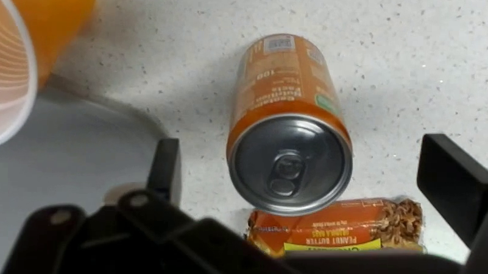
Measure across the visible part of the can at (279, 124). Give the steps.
True size ≈ 4.9 cm
Opposite edges: (230, 124), (344, 124)
Size in pixels = 344 - 230 = 114 px
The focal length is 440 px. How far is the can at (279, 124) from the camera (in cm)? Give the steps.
Distance = focal length × true size / size in pixels = 440 × 4.9 / 114 = 18.9 cm
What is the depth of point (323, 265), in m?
0.091
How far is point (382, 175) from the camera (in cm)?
31.4
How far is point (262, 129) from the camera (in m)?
0.189
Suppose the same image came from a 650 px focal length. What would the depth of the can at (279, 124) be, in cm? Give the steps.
Distance = focal length × true size / size in pixels = 650 × 4.9 / 114 = 27.9 cm
